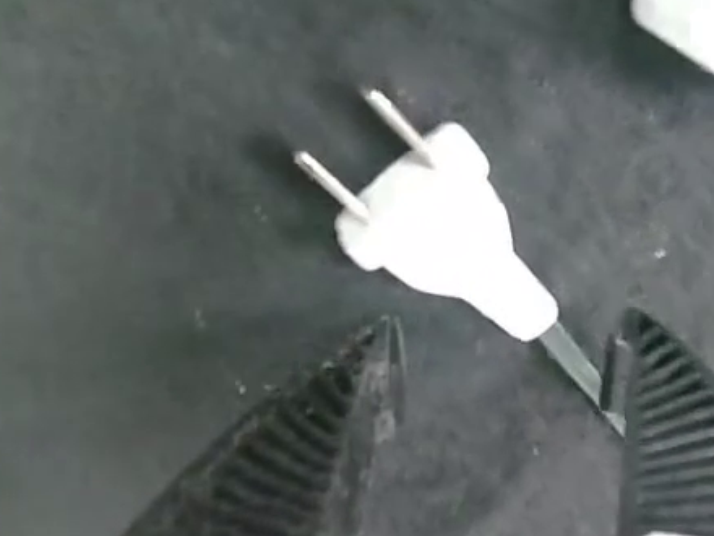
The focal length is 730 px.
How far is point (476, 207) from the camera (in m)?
0.113
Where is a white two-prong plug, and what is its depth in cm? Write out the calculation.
Location: (427, 223)
Opposite edges: (358, 264), (494, 191)
Apparent size = sqrt((494 - 358)**2 + (264 - 191)**2) = 154 px
Physical size ~ 2.4 cm
Depth = focal length * physical size / apparent size = 730 * 2.4 / 154 = 11.4 cm
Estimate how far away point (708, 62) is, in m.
0.105
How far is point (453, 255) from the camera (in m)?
0.116
